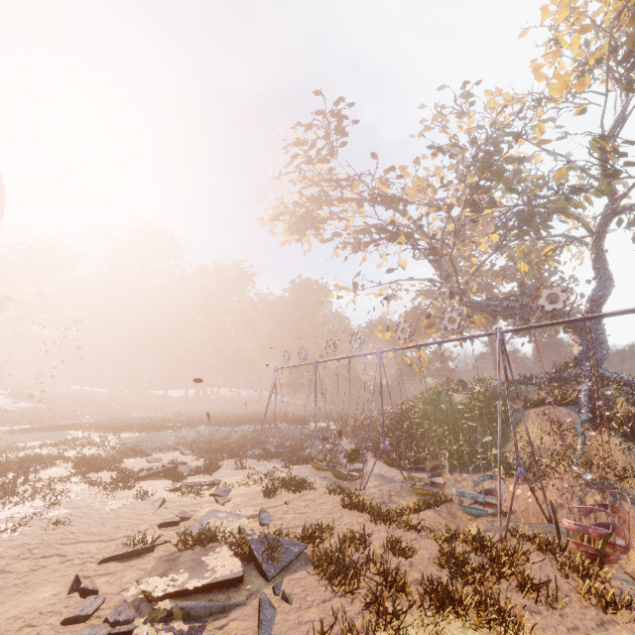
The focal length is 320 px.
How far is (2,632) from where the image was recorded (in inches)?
217

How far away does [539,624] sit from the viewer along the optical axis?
18.6 ft

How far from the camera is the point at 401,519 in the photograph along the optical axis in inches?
412

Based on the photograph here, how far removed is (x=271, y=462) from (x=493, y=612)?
53.1ft

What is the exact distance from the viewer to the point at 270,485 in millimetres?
14414

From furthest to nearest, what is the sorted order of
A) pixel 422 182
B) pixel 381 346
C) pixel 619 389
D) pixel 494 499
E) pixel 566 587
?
pixel 381 346, pixel 422 182, pixel 619 389, pixel 494 499, pixel 566 587

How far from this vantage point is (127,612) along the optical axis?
5902mm

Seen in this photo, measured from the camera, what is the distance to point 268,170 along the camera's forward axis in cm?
2742

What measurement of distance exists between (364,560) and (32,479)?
14.9 meters

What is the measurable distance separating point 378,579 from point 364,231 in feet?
88.8

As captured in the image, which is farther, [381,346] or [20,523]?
[381,346]

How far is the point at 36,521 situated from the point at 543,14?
44.3 metres

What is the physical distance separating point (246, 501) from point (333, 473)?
447 cm

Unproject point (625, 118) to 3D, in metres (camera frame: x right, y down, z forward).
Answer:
(22.01, -14.22, 22.69)

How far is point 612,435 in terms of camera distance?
13.6m

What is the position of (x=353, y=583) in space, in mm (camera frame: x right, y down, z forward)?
(747, 5493, 6547)

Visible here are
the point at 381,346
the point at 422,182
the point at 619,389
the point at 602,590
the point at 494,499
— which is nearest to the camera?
the point at 602,590

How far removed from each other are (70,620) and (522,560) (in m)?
9.54

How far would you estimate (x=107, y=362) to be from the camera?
229 ft

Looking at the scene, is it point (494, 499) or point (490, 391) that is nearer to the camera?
point (494, 499)

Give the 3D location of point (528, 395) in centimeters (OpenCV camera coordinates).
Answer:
(1308, 483, 1970)

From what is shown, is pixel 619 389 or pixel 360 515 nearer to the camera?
pixel 360 515

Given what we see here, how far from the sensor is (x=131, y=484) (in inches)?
576
